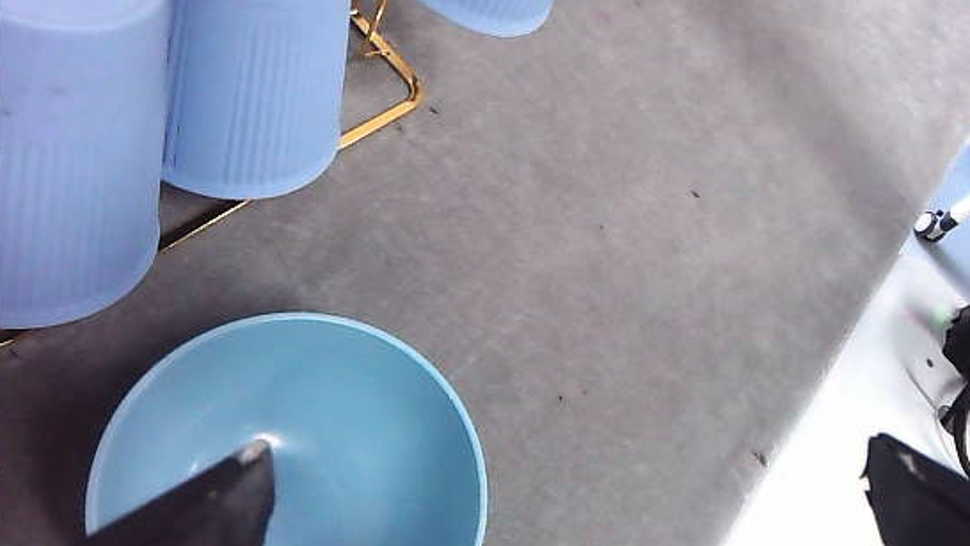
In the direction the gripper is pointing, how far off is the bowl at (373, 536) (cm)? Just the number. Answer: 14.1
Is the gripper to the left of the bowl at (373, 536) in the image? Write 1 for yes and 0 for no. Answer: 0
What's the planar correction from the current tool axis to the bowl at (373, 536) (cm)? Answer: 7.4 left and 12.6 down
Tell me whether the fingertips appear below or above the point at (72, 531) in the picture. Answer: above
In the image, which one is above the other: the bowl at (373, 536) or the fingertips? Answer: the fingertips
